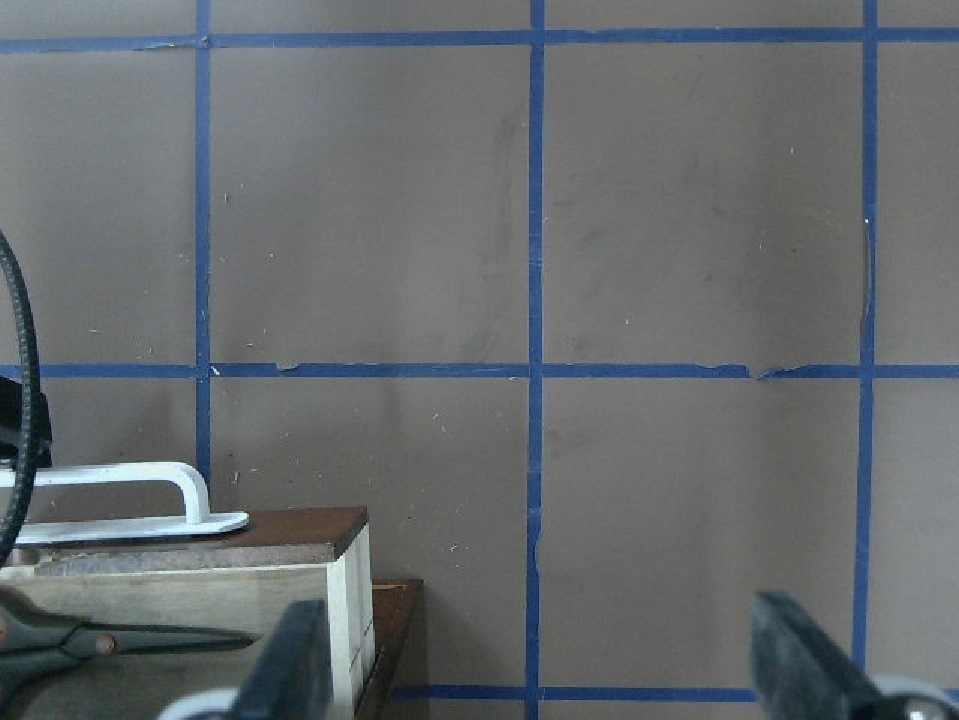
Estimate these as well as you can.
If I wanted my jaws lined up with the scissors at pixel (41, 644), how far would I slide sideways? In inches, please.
8.8 inches to the left

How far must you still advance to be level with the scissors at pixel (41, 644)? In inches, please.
about 6.2 inches

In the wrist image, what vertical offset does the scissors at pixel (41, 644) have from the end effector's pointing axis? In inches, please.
3.7 inches down

